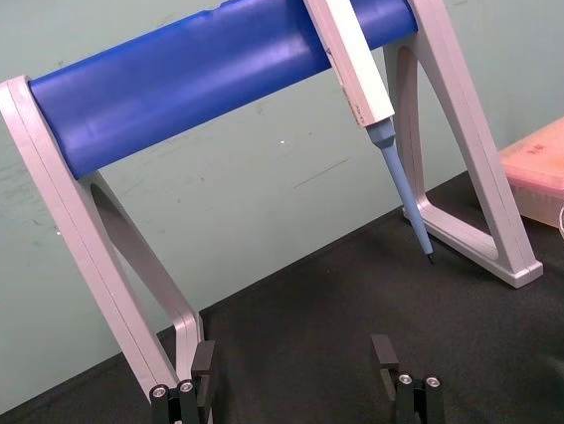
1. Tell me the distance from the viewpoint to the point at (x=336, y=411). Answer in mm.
265
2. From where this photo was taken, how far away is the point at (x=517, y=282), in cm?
28.6
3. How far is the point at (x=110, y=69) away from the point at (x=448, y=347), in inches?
11.6
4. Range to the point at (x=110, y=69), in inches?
10.0
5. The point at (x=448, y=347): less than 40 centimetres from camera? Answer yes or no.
Yes.
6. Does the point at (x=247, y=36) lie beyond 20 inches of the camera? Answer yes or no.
No.
